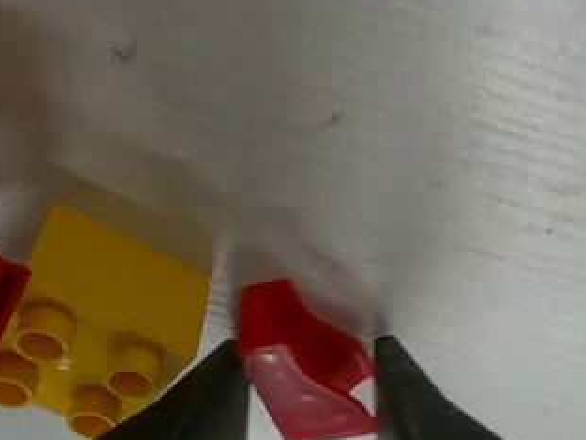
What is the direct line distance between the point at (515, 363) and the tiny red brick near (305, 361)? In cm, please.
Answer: That's roughly 4.7 cm.
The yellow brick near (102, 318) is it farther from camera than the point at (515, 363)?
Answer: No
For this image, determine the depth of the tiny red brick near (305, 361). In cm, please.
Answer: I'd estimate 13.7 cm.
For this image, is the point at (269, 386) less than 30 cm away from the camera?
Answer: Yes
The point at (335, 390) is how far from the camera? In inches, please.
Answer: About 5.5 in from the camera.
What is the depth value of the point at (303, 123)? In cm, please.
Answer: Around 11.6 cm.
